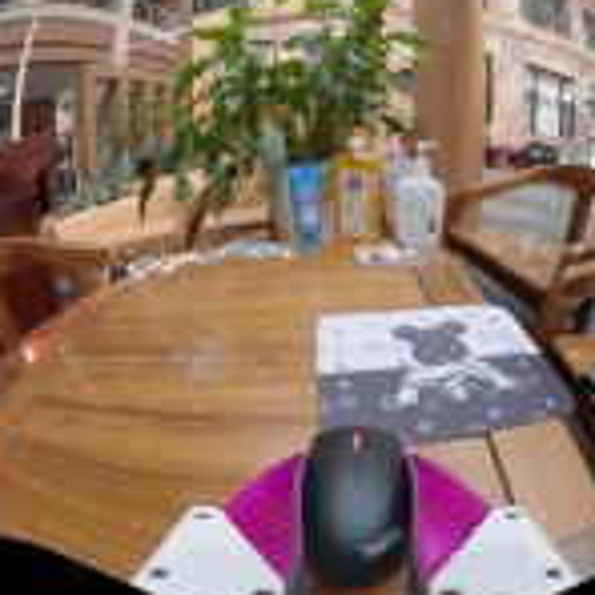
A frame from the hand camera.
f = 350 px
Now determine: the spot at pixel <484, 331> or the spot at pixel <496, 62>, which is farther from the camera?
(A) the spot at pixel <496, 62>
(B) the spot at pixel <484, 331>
(A) the spot at pixel <496, 62>

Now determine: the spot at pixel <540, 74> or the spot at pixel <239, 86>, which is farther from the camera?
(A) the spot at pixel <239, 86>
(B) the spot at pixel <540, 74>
(B) the spot at pixel <540, 74>

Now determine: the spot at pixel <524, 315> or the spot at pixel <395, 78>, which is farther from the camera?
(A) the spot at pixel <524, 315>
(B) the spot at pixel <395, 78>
(A) the spot at pixel <524, 315>

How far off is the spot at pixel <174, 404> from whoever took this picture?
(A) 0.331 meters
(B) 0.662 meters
(A) 0.331 meters

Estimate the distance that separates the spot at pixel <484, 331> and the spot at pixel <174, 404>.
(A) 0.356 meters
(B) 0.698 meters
(A) 0.356 meters

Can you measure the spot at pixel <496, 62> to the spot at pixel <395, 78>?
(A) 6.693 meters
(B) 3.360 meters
(A) 6.693 meters

